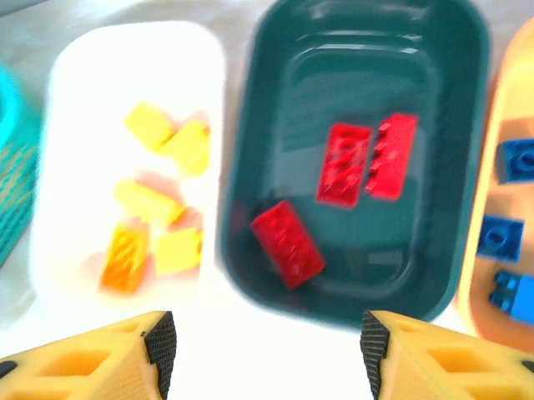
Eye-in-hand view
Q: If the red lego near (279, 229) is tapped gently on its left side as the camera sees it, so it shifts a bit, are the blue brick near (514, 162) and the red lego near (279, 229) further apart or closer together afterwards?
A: closer together
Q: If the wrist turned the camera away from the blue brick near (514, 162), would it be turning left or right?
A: left
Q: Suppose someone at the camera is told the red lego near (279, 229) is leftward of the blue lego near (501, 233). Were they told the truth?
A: yes
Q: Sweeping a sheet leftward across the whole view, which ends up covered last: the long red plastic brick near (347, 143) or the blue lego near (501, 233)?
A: the long red plastic brick
